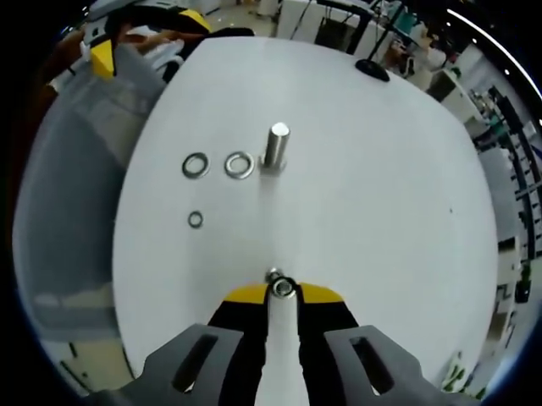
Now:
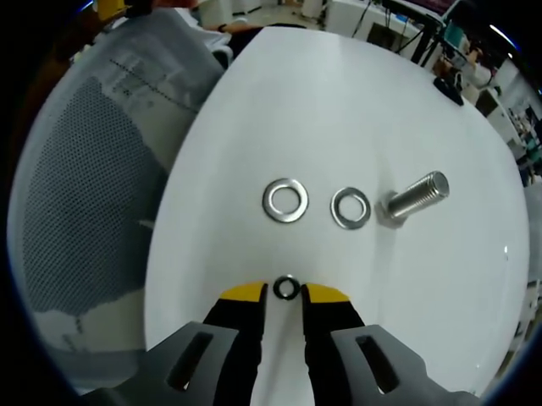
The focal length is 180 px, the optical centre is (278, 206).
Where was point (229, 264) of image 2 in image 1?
[164, 210]
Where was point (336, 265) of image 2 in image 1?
[231, 203]
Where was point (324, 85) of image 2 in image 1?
[236, 85]
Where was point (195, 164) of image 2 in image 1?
[145, 153]
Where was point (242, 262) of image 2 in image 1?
[171, 208]
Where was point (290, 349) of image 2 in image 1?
[206, 271]
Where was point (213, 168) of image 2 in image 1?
[156, 154]
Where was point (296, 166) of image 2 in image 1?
[205, 144]
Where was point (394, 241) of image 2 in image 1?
[279, 185]
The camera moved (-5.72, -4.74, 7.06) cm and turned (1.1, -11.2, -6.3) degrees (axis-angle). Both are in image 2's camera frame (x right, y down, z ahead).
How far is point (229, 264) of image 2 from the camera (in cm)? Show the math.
Same point in image 1: (164, 210)
Lens distortion: too large to triangulate
Depth ≈ 12.7 cm
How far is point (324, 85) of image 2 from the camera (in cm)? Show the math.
Same point in image 1: (236, 85)
Lens distortion: too large to triangulate
Depth ≈ 18.5 cm
